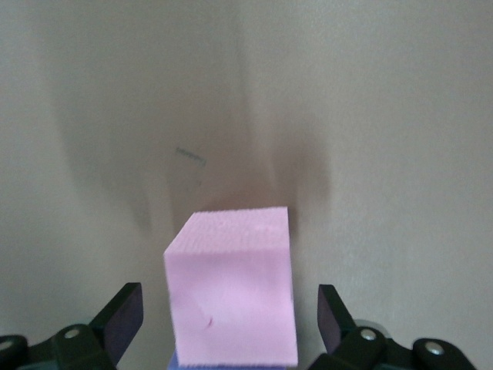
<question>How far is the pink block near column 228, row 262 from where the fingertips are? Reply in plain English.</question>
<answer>The straight-line distance between the gripper tips and the pink block is 5.2 cm.</answer>
